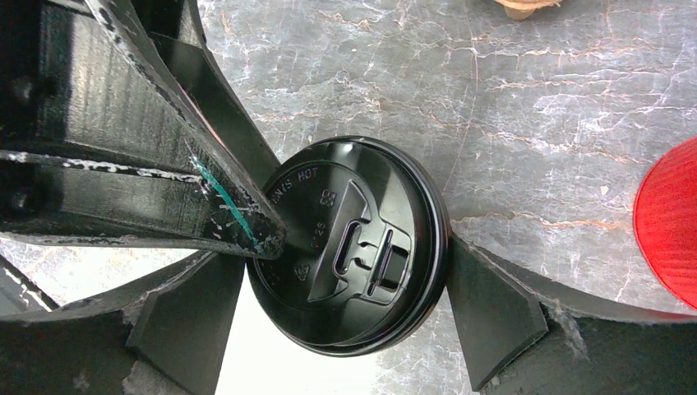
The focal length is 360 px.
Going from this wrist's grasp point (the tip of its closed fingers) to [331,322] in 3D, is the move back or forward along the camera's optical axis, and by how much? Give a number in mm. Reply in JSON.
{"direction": "back", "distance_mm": 23}

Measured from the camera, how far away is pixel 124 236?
0.103 metres

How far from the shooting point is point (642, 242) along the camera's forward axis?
0.191 m

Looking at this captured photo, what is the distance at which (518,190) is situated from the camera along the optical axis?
0.217m

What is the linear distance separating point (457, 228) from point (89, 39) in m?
0.200

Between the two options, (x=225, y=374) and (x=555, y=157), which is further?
(x=225, y=374)

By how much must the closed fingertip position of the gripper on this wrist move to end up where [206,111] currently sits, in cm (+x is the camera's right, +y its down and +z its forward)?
(-6.3, -5.7, 1.3)

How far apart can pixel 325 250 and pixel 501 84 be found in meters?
0.174

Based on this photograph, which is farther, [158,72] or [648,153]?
[648,153]

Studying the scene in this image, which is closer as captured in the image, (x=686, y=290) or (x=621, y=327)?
(x=621, y=327)

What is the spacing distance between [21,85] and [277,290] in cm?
9.9

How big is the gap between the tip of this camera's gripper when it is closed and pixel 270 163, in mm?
57

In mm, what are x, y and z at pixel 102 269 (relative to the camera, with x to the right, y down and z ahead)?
(-212, 61, 305)

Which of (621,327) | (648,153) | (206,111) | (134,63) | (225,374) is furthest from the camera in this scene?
(225,374)

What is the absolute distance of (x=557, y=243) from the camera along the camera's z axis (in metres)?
0.206

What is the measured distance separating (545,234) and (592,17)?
0.140 meters

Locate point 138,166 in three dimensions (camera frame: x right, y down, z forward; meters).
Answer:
(-0.059, -0.009, 0.101)

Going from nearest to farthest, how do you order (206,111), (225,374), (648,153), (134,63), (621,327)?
(621,327)
(134,63)
(206,111)
(648,153)
(225,374)

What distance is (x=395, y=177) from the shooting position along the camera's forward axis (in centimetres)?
12.3

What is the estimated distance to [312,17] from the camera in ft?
0.928

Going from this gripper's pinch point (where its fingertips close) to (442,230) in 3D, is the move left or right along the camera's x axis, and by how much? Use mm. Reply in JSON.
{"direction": "right", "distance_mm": 35}

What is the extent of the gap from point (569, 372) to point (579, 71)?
0.215 meters

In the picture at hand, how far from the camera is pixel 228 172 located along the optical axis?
0.108 metres

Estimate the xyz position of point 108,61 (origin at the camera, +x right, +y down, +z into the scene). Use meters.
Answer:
(-0.063, -0.036, 0.092)

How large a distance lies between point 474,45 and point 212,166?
0.207 meters

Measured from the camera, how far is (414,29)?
0.836ft

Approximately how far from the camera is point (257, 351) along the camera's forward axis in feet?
0.821
